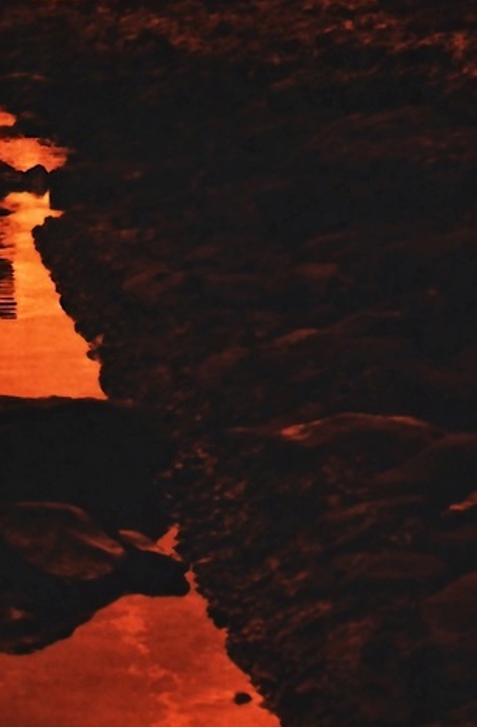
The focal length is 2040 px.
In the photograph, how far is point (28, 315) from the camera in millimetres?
19506

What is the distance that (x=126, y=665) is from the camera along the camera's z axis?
456 inches

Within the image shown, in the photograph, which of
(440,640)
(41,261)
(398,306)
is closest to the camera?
(440,640)

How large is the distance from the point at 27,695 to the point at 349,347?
5135 millimetres

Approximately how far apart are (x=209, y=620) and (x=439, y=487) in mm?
1742

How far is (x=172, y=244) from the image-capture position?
2089cm

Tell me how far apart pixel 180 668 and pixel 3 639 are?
1.08 metres

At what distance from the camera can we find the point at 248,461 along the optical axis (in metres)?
14.1

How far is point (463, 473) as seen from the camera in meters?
13.0

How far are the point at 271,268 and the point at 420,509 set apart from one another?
254 inches

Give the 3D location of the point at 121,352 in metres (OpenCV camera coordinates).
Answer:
(-1.01, -0.09, 17.68)

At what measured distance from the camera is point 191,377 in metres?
16.4

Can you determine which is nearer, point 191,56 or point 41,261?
point 41,261

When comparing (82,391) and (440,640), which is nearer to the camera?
(440,640)

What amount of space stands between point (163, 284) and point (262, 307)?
5.43 feet

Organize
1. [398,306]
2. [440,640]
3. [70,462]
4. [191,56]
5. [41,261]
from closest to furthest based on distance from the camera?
[440,640] < [70,462] < [398,306] < [41,261] < [191,56]

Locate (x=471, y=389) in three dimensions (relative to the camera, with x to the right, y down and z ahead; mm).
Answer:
(1645, 186, 14399)

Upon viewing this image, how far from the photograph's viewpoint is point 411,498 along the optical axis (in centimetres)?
1267

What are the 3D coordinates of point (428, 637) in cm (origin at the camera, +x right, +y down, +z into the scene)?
(104, 150, 1114)

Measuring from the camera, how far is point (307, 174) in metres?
20.6

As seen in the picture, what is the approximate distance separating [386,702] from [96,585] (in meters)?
2.29

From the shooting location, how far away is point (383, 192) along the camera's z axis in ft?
63.4

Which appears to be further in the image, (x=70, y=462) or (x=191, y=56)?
(x=191, y=56)
